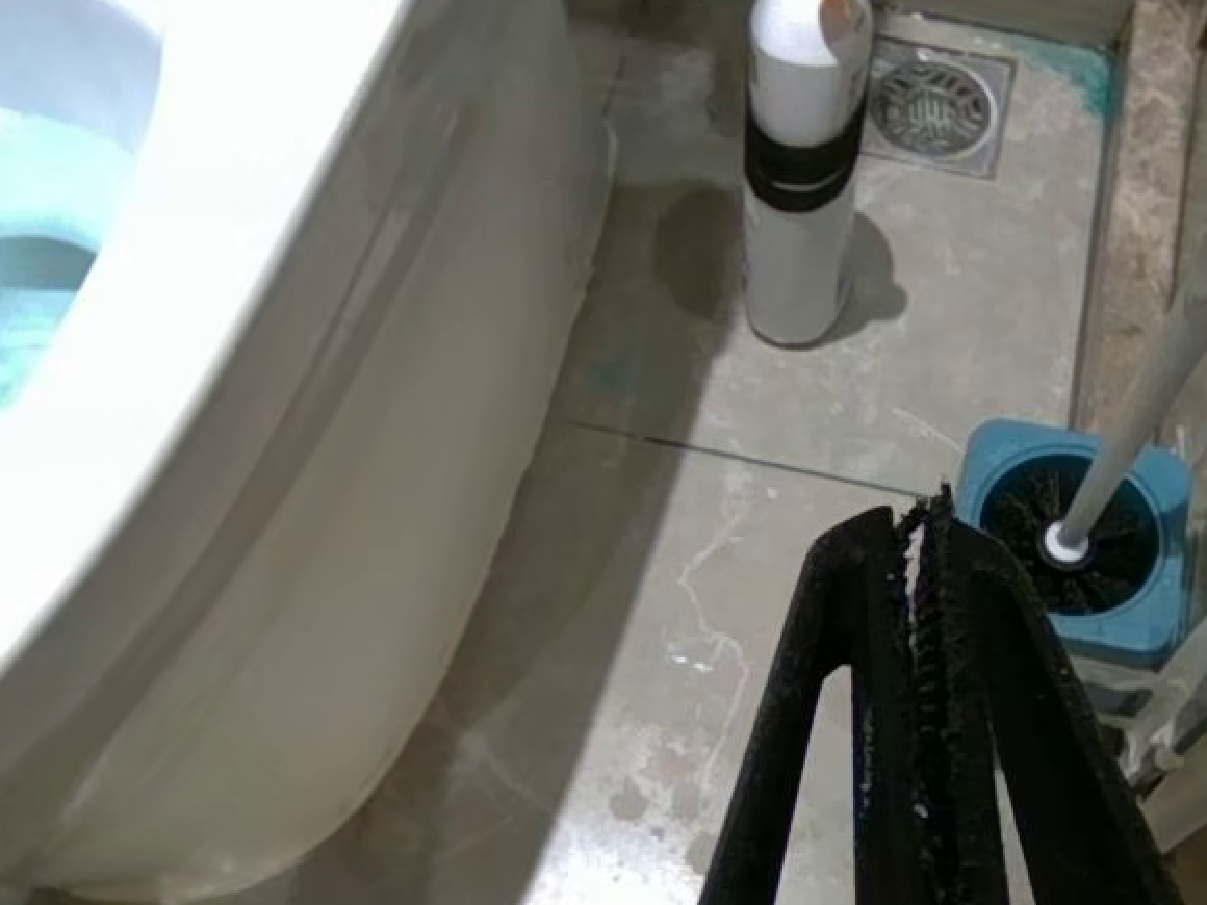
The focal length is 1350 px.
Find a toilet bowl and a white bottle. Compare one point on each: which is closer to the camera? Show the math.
Toilet bowl: at (23, 196), depth ≈ 53.6 cm
White bottle: at (810, 19), depth ≈ 59.5 cm
Compare the depths: 53.6 < 59.5
Closer: toilet bowl
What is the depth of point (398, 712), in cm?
66.1
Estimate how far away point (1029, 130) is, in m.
0.872
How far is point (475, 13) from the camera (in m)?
0.426
